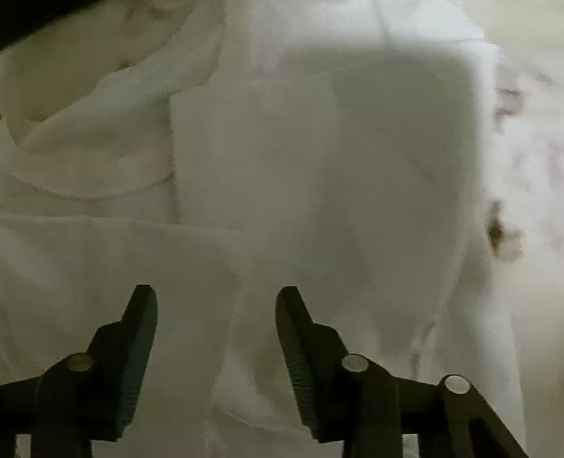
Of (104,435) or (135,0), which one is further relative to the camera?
(135,0)

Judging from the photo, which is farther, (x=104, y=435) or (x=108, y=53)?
(x=108, y=53)

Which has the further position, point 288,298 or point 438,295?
point 438,295

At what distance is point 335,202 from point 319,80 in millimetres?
65

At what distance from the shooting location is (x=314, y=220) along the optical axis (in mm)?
174

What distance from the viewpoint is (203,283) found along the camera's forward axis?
0.17 meters

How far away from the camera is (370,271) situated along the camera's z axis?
0.17m

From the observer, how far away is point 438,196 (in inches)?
6.56

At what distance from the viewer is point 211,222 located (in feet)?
0.57

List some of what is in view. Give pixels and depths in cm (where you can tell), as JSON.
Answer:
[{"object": "floral blanket", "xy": [563, 136]}, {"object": "white garment", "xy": [322, 171], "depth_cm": 17.5}]

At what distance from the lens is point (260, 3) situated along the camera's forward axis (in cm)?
17.0

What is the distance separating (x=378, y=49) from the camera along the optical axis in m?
0.17

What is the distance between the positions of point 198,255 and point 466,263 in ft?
0.45

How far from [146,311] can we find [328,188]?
4.23 inches

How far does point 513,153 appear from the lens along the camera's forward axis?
16.2cm

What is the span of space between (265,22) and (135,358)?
176mm

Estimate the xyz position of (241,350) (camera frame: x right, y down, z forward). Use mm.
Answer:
(-19, 63, 175)

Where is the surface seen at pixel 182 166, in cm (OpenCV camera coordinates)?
(-5.2, -3.3, 17.7)
